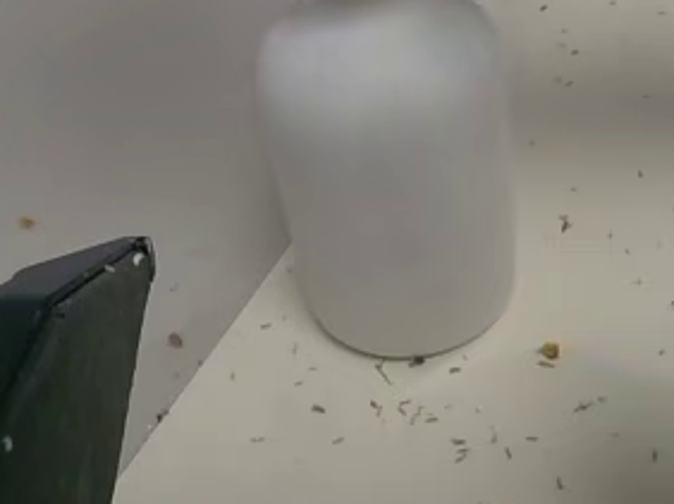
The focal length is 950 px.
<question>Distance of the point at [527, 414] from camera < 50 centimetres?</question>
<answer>Yes.</answer>
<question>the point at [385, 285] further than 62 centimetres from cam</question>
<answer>No.</answer>
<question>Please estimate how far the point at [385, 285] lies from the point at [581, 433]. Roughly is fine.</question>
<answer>8 centimetres.</answer>
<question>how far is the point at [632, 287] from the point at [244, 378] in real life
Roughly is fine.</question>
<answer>14 centimetres.</answer>
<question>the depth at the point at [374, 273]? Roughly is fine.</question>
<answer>30 centimetres.</answer>
